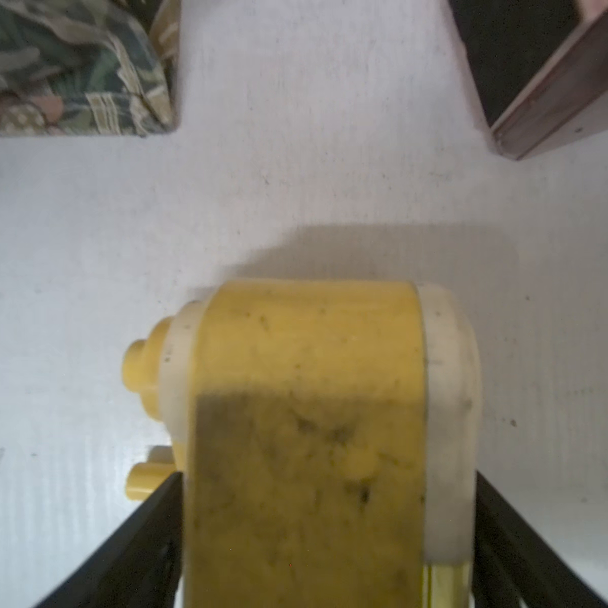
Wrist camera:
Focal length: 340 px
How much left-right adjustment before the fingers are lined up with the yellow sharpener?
Should be 0.1 centimeters to the left.
